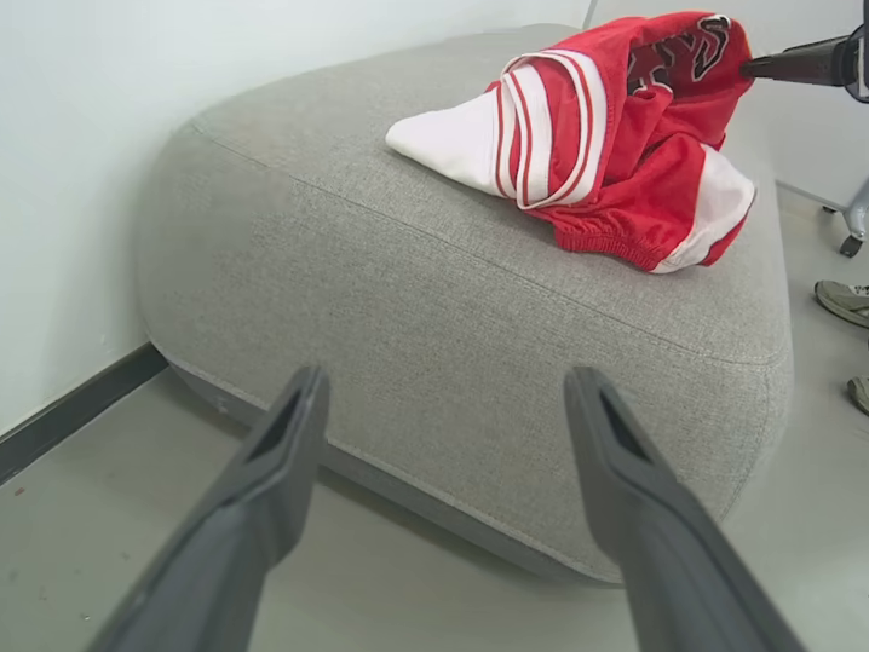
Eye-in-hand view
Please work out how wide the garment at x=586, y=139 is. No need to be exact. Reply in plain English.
Edge to edge, the garment at x=586, y=139 spans 148 millimetres.

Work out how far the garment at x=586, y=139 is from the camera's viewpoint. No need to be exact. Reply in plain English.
In camera coordinates, the garment at x=586, y=139 has a depth of 387 millimetres.

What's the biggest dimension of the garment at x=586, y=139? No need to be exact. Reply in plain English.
Tip to tip, the garment at x=586, y=139 measures about 230 millimetres.

